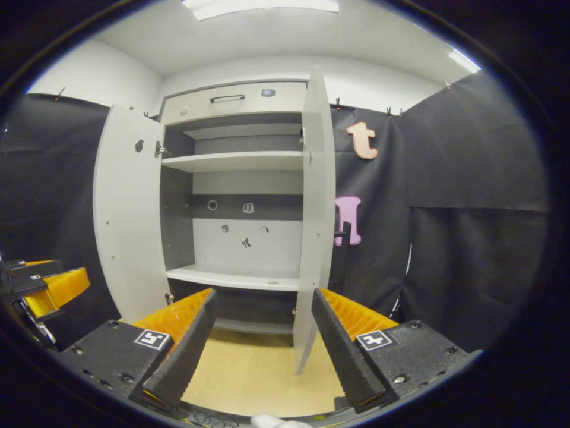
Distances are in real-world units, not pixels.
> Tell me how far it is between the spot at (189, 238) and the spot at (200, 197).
roughly 20.1 cm
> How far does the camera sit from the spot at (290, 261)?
roughly 78.5 cm
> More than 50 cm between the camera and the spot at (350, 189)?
yes
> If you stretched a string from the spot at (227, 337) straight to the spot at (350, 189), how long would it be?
roughly 95.0 cm
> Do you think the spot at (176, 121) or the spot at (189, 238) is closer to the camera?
the spot at (176, 121)
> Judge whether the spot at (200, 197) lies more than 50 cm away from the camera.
yes
